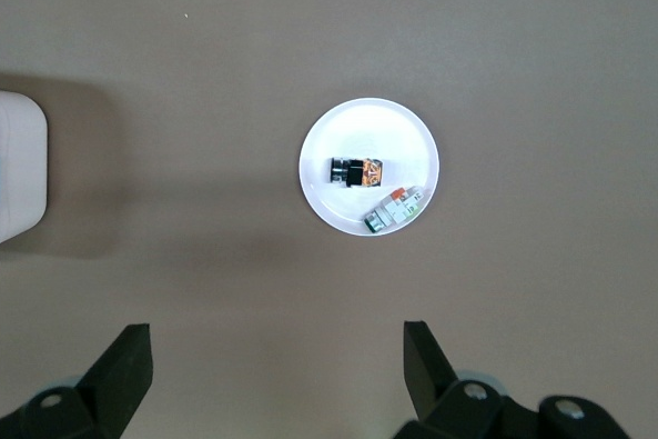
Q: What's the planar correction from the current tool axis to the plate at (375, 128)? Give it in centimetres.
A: You'd move 10.9 cm right and 7.2 cm up.
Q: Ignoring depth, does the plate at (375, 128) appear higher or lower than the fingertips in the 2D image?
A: The plate at (375, 128) is higher in the 2D image.
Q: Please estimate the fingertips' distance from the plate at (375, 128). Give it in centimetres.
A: I'd put it at 44.4 cm.
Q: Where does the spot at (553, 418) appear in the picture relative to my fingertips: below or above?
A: In the picture, the spot at (553, 418) is below the fingertips.
